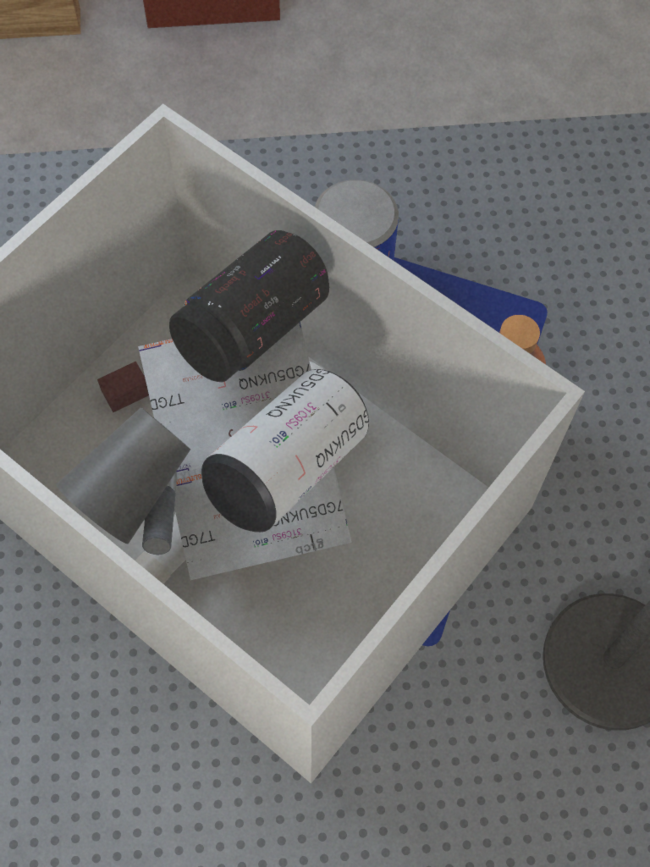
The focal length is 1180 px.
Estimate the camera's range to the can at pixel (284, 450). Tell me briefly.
Around 0.812 meters.

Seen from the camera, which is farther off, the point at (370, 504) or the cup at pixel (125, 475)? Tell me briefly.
the point at (370, 504)

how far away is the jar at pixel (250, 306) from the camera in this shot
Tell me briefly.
It's 0.844 meters away.

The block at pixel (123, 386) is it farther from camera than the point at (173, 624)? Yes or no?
Yes

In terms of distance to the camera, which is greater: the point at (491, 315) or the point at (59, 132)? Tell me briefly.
Looks like the point at (59, 132).

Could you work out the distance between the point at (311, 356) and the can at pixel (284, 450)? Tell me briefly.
Best guess: 0.279 meters.

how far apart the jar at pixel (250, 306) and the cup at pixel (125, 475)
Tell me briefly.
roughly 0.149 meters

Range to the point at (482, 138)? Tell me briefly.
It's 1.195 meters away.

